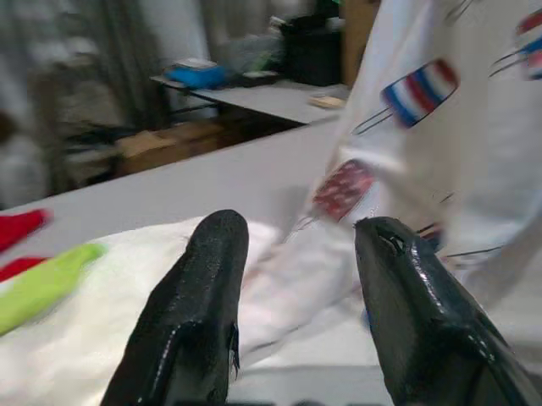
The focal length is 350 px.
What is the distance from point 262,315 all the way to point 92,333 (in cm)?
14.0

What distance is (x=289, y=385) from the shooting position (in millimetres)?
250

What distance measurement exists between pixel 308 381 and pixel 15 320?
0.762ft

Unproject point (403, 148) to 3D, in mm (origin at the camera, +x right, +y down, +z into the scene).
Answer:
(104, -45, 271)

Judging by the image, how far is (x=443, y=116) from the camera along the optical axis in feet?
0.807

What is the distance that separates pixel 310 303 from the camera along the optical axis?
306 mm

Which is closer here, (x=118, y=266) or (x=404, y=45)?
(x=404, y=45)

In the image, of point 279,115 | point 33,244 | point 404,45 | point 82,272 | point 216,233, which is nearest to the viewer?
point 216,233

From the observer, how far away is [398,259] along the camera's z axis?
0.239 feet

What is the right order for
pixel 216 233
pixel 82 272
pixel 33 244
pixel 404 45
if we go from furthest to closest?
pixel 33 244 > pixel 82 272 > pixel 404 45 > pixel 216 233

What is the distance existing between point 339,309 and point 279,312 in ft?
0.172

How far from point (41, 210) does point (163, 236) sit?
0.857 ft

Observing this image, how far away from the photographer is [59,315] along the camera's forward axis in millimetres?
303

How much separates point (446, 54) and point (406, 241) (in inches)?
8.73

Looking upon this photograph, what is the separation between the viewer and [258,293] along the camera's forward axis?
31.7 cm

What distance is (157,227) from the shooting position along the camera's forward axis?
1.327 feet

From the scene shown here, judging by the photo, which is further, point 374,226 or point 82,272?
point 82,272

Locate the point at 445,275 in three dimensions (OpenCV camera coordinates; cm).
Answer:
(3.4, 1.4, 6.7)

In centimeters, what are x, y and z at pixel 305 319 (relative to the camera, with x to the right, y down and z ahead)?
(2.8, 9.7, 29.3)

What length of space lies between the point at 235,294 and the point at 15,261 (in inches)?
17.79

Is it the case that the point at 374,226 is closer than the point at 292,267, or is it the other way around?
the point at 374,226

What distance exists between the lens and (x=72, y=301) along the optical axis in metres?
0.318

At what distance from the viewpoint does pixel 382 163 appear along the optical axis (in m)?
0.279
